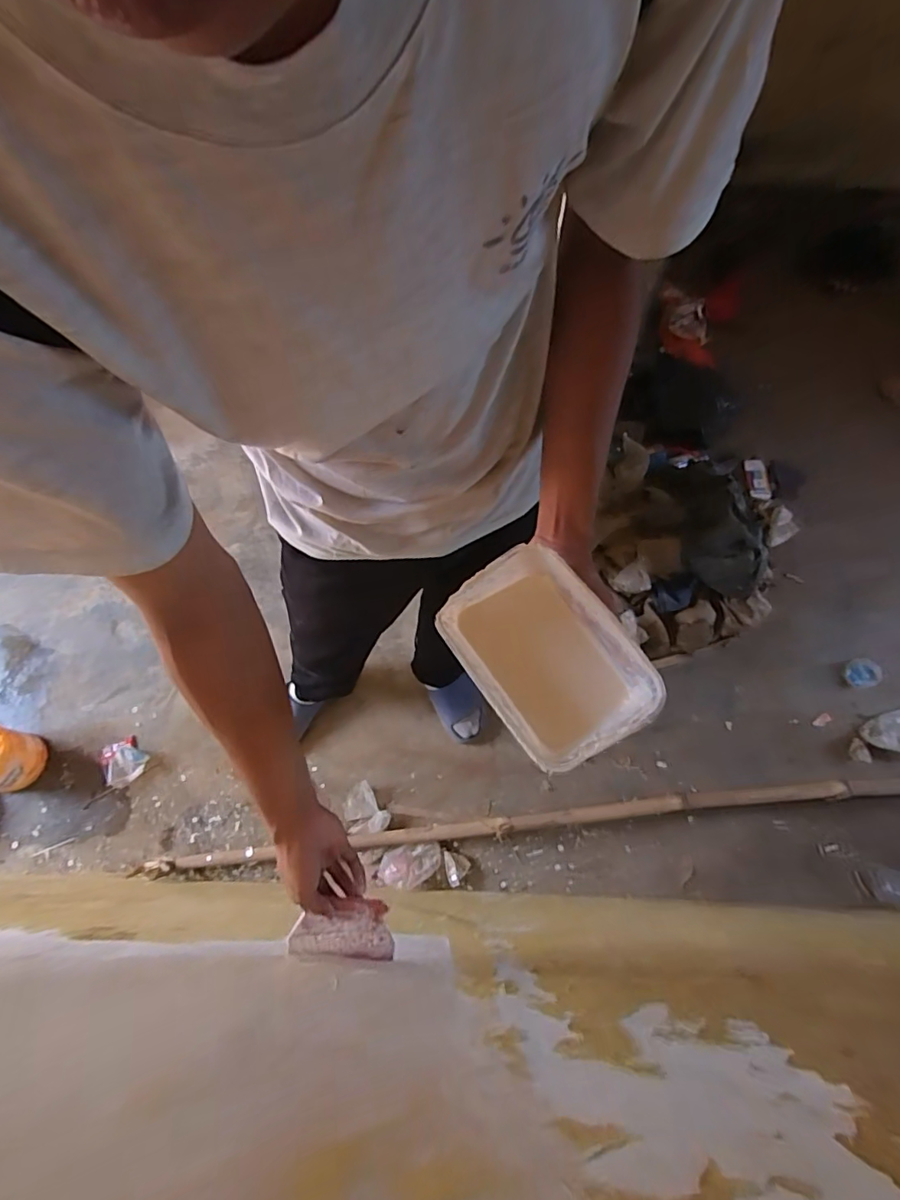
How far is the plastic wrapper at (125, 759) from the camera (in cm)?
132.7
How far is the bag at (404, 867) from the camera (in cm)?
121.6
